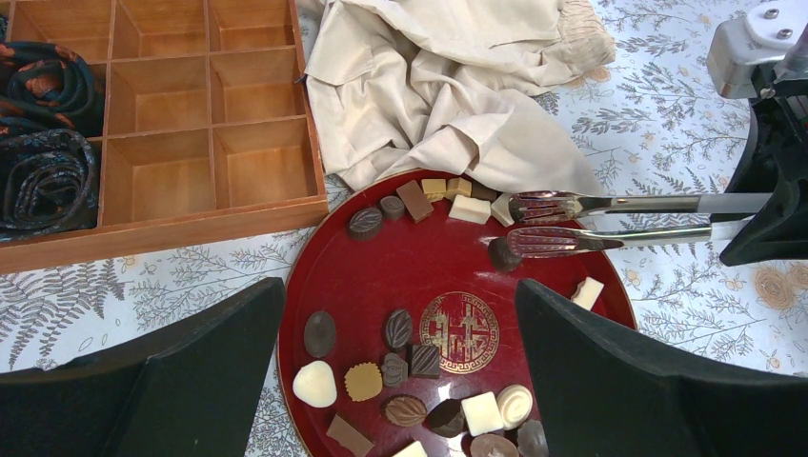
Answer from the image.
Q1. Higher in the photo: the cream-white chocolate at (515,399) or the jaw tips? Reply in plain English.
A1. The jaw tips are higher in the photo.

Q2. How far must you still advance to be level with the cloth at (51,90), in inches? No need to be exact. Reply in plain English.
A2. Looks like 8 inches.

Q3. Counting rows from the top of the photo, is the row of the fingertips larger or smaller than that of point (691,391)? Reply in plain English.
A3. The row number is smaller for the fingertips.

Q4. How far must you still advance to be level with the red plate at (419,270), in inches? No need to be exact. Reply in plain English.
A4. Looks like 5 inches.

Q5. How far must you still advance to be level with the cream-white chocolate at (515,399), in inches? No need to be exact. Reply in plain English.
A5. Looks like 1 inch.

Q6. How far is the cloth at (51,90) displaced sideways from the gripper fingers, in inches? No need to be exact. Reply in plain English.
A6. Looks like 11 inches left.

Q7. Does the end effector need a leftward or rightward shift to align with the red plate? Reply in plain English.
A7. My answer: right.

